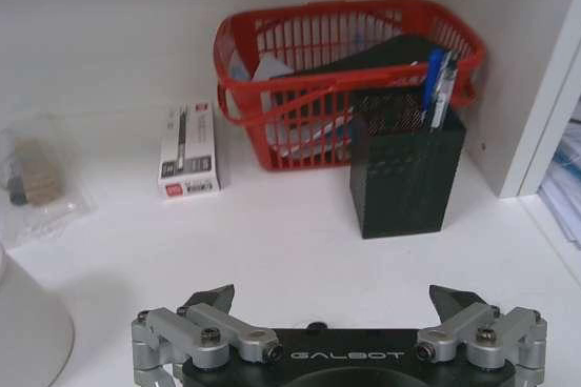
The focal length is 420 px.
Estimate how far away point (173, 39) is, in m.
0.486
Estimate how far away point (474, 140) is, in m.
0.432
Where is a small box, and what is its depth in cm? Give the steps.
Pixel: (188, 149)
Opposite edges: (161, 153), (214, 147)
Apparent size = √((214 − 161)² + (153 − 147)²) = 53 px
Actual size ≈ 5.6 cm
Distance = focal length × actual size ÷ apparent size = 420 × 5.6 ÷ 53 = 44.4 cm
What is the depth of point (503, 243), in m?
0.359
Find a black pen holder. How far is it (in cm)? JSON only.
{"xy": [407, 168], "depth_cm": 31.7}
